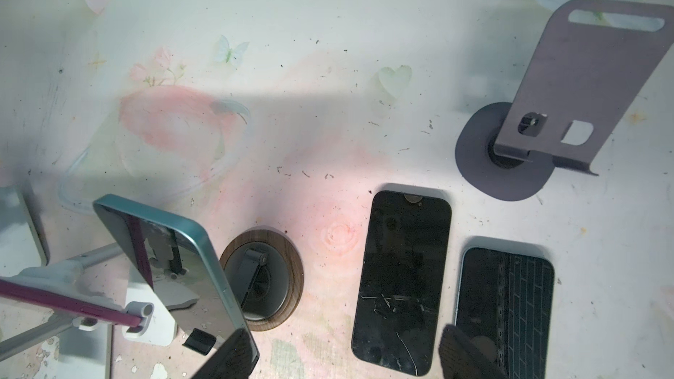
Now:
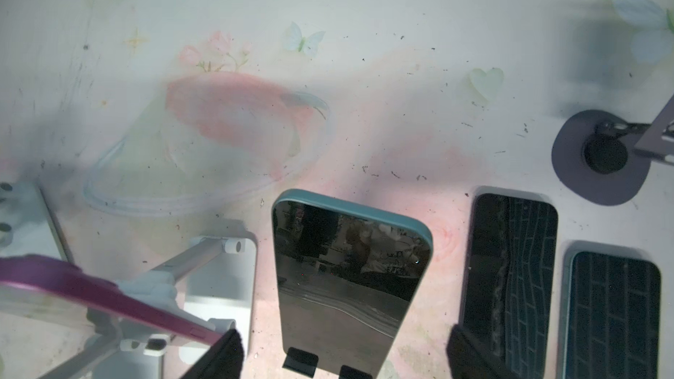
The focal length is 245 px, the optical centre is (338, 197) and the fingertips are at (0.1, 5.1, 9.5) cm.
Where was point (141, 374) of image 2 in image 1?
[94, 347]
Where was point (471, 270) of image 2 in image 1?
[369, 265]
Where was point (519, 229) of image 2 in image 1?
[414, 225]
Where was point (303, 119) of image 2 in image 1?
[228, 124]
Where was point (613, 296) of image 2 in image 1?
[504, 292]
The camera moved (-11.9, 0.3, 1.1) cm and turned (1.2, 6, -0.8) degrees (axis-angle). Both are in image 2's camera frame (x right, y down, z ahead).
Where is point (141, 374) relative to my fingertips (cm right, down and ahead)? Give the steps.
Same point in image 1: (94, 347)
Lens distortion: small
Corrected for the turn = (94, 347) rotated by (-1.2, -6, 0.8) degrees = (30, 369)
Parallax in x = 30 - 141 = -111 px
Pixels from centre = 30 - 338 = -308 px
Depth = (focal length * move right - pixels from centre * move ahead) / parallax = (245 * (-11.9) - (-308) * 1.1) / (-111) = (-2915.5 - (-338.8)) / (-111) = -2576.7 / (-111) = 23.2 cm
Right of the camera ≈ -18.8 cm
Down from the camera ≈ 15.7 cm
From the fingertips = (right, down, depth) - fingertips = (-18.8, 15.7, 23.2) - (0.1, 5.1, 9.5) = (-18.9, 10.6, 13.7) cm
Would closing now pinch that exact spot? no
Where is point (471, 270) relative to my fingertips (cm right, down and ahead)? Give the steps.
Same point in image 1: (369, 265)
Lens distortion: small
Corrected for the turn = (369, 265) rotated by (-1.2, -6, 0.8) degrees = (342, 270)
Parallax in x = 342 - 471 = -129 px
Pixels from centre = 342 - 338 = 4 px
Depth = (focal length * move right - pixels from centre * move ahead) / parallax = (245 * (-11.9) - 4 * 1.1) / (-129) = (-2915.5 - 4.4) / (-129) = -2919.9 / (-129) = 22.6 cm
Right of the camera ≈ 12.3 cm
Down from the camera ≈ 6.3 cm
From the fingertips = (right, down, depth) - fingertips = (12.3, 6.3, 22.6) - (0.1, 5.1, 9.5) = (12.2, 1.2, 13.1) cm
Would closing now pinch that exact spot? no
